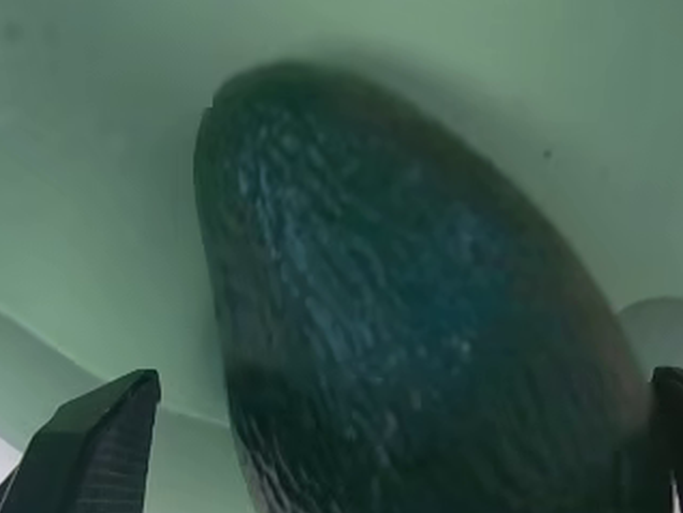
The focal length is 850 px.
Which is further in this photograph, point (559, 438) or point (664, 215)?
point (664, 215)

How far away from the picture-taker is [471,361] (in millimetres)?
97

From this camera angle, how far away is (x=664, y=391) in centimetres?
12.0

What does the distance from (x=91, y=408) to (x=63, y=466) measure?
0.014m

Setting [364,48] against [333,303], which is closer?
[333,303]

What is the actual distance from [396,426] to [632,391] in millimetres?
32

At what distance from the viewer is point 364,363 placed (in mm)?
100

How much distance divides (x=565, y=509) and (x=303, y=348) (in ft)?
0.120

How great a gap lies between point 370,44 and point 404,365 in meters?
0.069

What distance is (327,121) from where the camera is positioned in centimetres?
11.5

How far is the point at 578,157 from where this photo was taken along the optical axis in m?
0.157

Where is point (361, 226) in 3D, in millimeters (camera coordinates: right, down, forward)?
(3, -4, 105)

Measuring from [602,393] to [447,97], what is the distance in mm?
67

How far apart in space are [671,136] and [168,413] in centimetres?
10.6

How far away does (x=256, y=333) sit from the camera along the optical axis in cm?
11.2

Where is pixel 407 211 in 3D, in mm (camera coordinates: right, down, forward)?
(8, -5, 105)

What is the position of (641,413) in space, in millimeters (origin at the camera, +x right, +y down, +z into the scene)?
(38, 20, 106)

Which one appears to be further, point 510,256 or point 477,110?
point 477,110

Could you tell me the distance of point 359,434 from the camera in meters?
0.099

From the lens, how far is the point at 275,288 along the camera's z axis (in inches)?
4.28

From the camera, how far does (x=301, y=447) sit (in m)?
0.105
